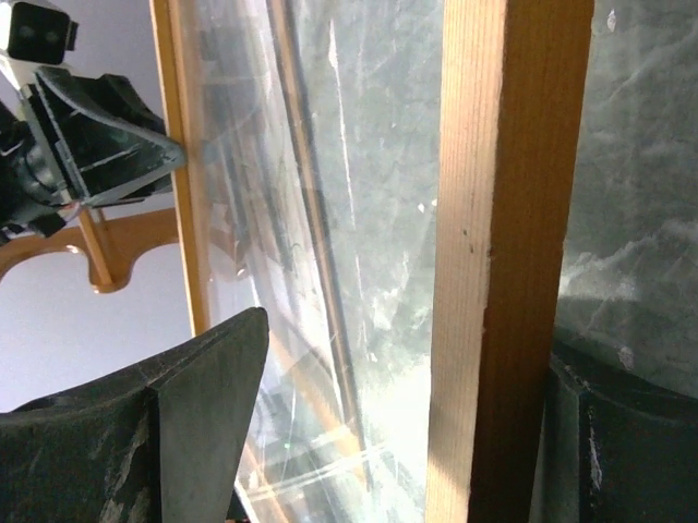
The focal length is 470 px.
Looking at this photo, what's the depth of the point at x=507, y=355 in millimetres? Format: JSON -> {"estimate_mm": 92}
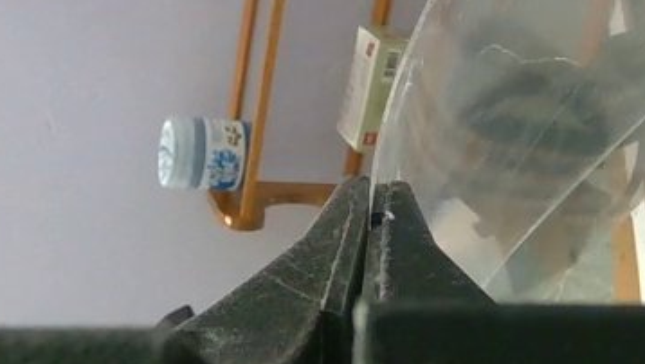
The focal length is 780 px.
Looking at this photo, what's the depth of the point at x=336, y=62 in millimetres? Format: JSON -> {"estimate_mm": 839}
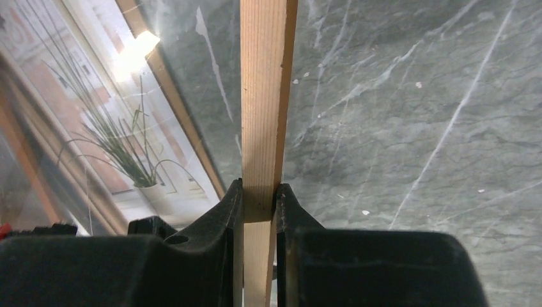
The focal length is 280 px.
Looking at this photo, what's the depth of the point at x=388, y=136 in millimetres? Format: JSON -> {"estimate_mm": 231}
